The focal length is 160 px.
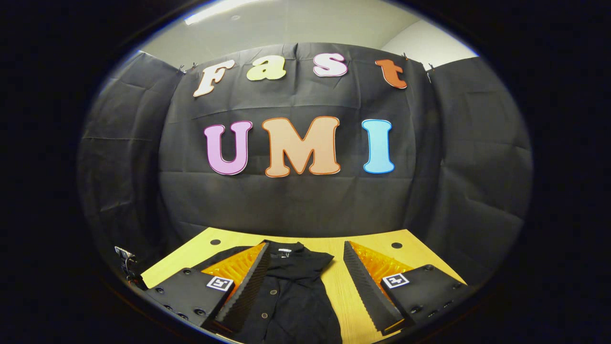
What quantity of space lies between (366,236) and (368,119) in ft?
2.180

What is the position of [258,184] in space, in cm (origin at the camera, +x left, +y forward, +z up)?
(20.6, 73.6, 1.5)

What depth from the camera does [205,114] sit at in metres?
0.676

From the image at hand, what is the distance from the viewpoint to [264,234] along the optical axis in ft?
2.556

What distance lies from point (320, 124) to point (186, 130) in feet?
2.513

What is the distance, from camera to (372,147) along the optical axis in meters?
0.676

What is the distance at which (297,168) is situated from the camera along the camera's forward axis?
708mm

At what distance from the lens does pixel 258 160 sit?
2.357ft

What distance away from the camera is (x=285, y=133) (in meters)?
0.685

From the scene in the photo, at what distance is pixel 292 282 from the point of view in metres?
0.389

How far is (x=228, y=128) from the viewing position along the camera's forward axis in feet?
2.296

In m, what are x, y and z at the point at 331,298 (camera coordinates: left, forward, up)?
(-0.086, 0.329, -0.354)

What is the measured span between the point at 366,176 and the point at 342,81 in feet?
1.891

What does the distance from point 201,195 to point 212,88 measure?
73.1cm

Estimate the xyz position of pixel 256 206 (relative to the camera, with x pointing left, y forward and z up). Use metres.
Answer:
(0.222, 0.755, -0.106)

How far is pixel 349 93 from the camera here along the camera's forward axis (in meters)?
0.640

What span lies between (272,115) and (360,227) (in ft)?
2.511

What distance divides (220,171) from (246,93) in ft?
1.628
